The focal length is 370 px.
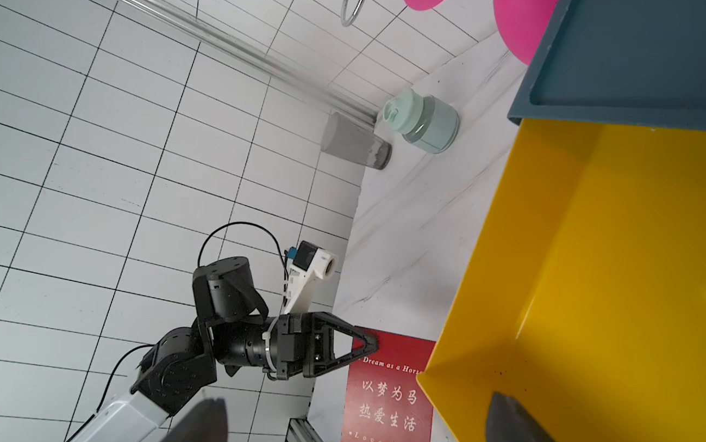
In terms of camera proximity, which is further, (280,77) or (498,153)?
(280,77)

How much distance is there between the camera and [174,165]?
0.79m

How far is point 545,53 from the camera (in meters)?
0.18

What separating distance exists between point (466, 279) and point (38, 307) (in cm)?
78.2

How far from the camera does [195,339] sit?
0.44m

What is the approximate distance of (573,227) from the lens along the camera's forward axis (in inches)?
8.46

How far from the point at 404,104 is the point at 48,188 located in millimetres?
670

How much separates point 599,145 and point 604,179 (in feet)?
0.06

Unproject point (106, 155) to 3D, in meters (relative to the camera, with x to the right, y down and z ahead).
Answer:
(-0.494, -0.123, 0.731)

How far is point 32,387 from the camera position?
65.2 cm

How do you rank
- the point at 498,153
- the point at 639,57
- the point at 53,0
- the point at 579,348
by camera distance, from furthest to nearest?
1. the point at 53,0
2. the point at 498,153
3. the point at 579,348
4. the point at 639,57

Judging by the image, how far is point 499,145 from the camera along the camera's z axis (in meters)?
0.51

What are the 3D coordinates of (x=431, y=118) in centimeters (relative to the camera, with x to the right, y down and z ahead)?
(12.7, -15.4, 58.1)

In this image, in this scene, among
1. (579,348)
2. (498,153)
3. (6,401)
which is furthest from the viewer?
(6,401)

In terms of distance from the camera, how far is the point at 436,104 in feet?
1.93

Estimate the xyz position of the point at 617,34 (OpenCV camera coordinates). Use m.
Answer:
(0.110, -0.073, 0.149)

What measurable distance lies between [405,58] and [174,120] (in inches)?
20.12

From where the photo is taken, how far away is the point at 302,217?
3.050 ft

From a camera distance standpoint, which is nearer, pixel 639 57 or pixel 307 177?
pixel 639 57

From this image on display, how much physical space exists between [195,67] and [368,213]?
0.50 m

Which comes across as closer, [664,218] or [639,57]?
[639,57]

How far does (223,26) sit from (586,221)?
83.5 centimetres

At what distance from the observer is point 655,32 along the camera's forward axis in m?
0.14
